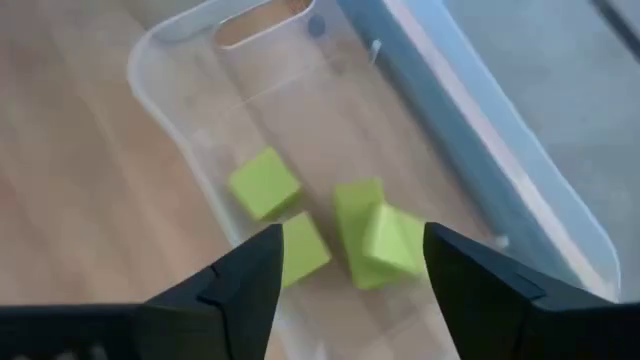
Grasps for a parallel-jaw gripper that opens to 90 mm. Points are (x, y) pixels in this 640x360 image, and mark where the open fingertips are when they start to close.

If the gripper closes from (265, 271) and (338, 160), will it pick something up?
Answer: No

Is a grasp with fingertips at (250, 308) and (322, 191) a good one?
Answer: No

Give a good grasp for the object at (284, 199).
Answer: [[233, 217], [304, 166]]

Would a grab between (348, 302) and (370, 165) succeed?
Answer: Yes

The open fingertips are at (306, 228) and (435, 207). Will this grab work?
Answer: No

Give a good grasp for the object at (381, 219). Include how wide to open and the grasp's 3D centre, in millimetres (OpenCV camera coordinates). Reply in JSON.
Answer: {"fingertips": [[370, 169], [370, 299]], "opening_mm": 80, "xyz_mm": [28, 33, 201]}

